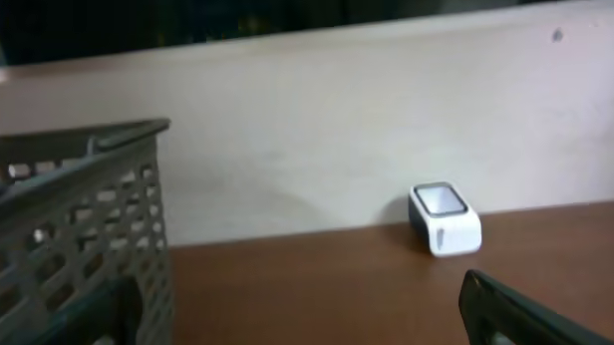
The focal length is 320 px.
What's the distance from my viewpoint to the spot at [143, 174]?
12.8 inches

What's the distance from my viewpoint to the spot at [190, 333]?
16.8 inches

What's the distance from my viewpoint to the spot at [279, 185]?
25.6 inches

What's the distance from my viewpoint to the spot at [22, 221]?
6.7 inches

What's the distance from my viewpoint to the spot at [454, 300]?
17.3 inches

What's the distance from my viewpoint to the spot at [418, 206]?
22.4 inches

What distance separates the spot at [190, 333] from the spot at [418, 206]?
16.1 inches

